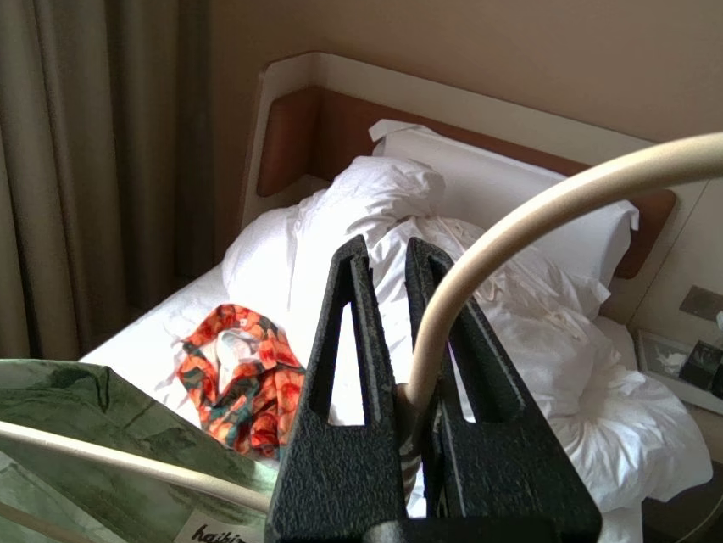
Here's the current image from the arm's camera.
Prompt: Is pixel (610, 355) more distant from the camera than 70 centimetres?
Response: yes

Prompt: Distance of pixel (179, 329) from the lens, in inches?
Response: approx. 51.6 inches

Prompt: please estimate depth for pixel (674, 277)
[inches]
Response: approx. 66.3 inches

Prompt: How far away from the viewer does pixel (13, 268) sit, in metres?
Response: approx. 1.632 metres

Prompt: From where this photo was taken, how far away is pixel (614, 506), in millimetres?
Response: approx. 1072 millimetres

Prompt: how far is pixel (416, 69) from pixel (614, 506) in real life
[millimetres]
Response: approx. 1273 millimetres

